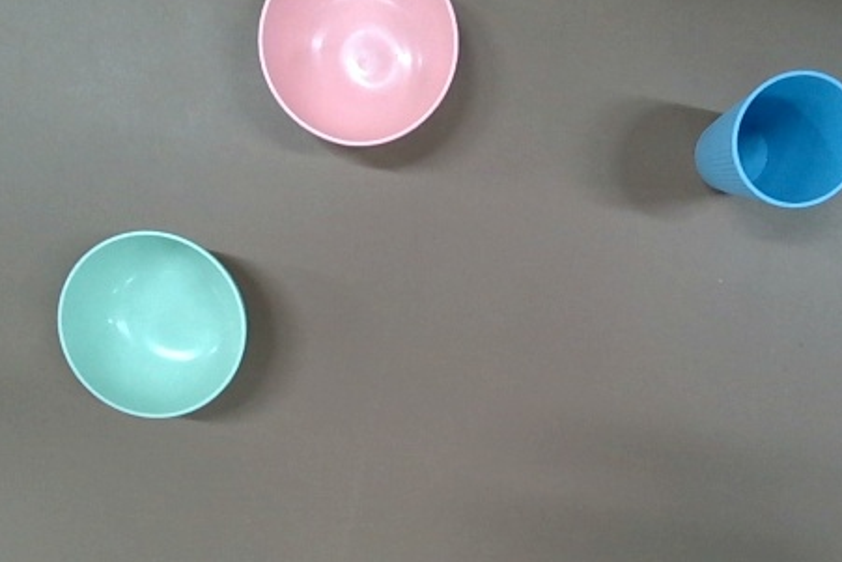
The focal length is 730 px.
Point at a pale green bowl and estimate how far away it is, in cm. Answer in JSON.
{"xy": [150, 325], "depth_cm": 55.8}
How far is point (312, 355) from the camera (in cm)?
56.5
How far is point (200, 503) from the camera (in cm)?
58.2
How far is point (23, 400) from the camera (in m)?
0.572
